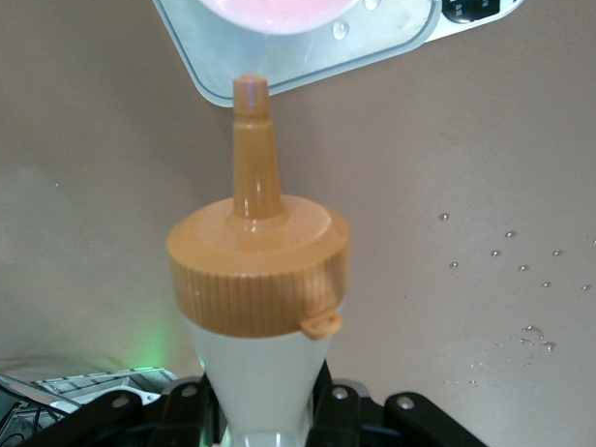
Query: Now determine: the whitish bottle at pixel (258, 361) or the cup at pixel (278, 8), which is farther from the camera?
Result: Between the whitish bottle at pixel (258, 361) and the cup at pixel (278, 8), the object deeper in the scene is the cup.
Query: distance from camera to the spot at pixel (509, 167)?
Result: In this image, the depth of the spot at pixel (509, 167) is roughly 30.3 cm.
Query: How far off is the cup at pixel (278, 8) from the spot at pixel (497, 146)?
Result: Measured in 3D, the distance from the spot at pixel (497, 146) to the cup at pixel (278, 8) is 19.8 cm.
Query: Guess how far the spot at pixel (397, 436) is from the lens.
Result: In camera coordinates, the spot at pixel (397, 436) has a depth of 10.2 cm.
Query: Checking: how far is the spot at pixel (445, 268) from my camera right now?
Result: The spot at pixel (445, 268) sits 38.1 cm from the camera.
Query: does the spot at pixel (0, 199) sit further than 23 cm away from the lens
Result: yes
